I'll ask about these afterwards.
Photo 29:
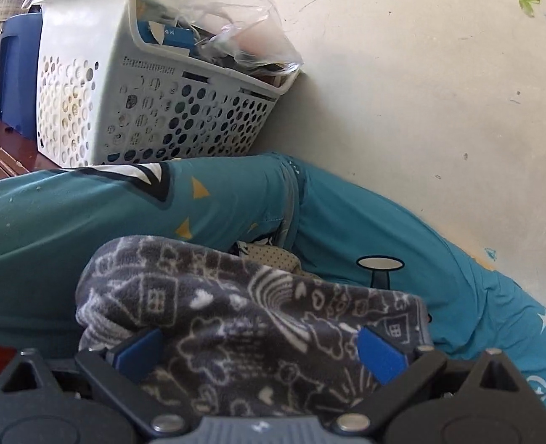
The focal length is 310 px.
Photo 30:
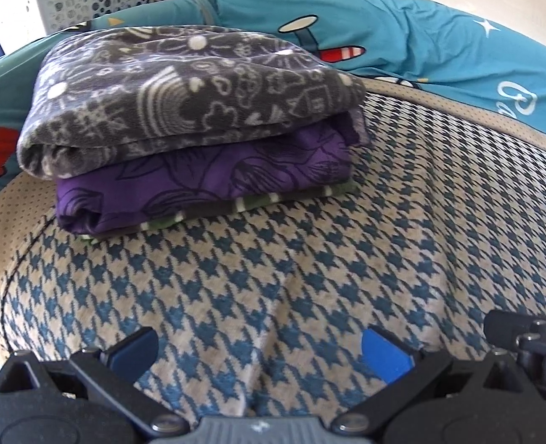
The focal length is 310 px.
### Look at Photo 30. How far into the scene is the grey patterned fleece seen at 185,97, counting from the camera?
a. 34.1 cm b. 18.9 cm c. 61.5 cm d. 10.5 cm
b.

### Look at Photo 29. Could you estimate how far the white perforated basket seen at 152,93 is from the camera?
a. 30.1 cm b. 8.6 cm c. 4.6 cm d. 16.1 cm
a.

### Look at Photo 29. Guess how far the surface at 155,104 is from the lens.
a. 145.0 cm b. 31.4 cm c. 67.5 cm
b.

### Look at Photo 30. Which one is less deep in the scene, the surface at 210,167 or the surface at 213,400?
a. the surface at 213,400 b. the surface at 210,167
a.

